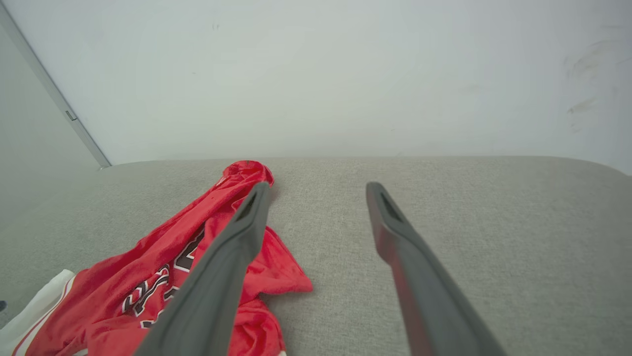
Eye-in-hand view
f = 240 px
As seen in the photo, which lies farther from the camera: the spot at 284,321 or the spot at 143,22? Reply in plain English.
Of the spot at 284,321 and the spot at 143,22, the one sitting further away is the spot at 143,22.

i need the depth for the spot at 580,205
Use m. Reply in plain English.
The camera is separated from the spot at 580,205 by 0.279 meters.

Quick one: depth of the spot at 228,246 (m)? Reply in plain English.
The photo places the spot at 228,246 at a depth of 0.075 meters.

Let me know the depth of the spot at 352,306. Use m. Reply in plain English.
The camera is separated from the spot at 352,306 by 0.216 meters.

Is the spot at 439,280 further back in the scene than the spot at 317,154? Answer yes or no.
no

